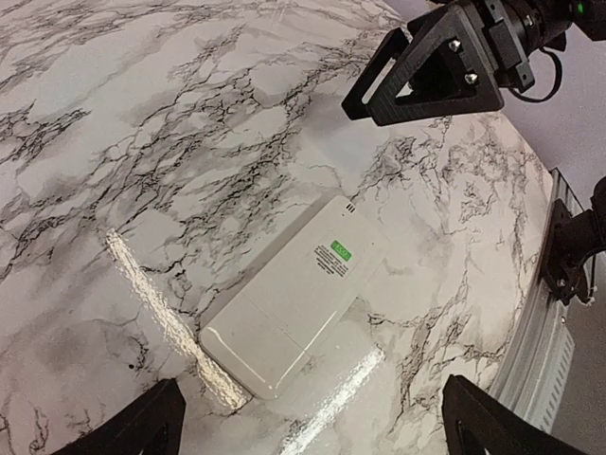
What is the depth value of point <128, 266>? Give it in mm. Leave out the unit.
166
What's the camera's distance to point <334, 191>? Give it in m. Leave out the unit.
0.245
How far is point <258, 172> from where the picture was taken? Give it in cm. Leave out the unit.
22.5
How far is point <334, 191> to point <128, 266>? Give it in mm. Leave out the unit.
157
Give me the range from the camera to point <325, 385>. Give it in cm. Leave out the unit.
18.1
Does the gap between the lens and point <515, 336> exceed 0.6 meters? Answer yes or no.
no
